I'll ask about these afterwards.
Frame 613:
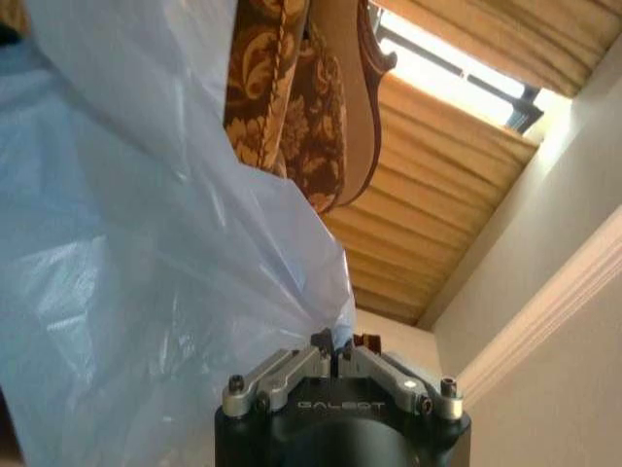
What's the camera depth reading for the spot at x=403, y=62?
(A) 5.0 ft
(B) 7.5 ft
B

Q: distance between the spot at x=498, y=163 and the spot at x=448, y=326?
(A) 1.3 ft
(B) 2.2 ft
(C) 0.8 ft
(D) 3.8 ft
D

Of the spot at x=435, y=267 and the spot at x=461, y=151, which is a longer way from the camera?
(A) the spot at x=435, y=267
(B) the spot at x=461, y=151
A

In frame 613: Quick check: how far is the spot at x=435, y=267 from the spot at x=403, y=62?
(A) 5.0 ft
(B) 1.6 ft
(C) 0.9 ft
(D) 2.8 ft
A

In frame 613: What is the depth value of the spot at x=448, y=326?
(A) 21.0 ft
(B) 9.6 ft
B

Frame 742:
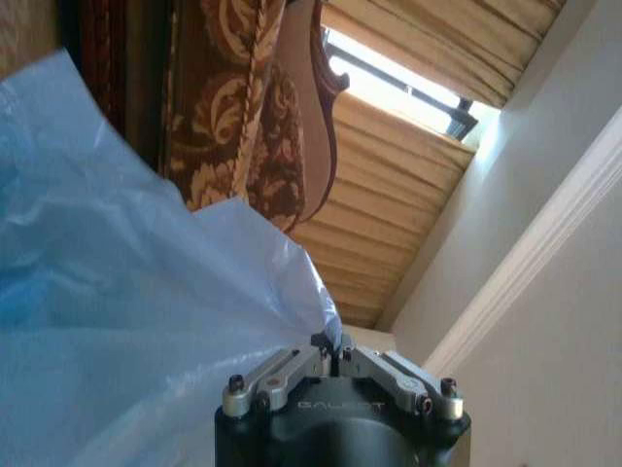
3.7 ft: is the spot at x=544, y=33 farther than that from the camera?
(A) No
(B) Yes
B

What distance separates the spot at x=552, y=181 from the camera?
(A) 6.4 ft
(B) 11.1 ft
A

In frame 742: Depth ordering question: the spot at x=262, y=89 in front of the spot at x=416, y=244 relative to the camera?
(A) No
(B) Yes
B

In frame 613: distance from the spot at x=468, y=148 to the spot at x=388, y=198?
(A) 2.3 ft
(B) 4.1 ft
A

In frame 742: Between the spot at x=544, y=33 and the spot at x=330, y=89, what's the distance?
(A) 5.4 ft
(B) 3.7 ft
A

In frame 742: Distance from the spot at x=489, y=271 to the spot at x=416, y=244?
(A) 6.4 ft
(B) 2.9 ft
B

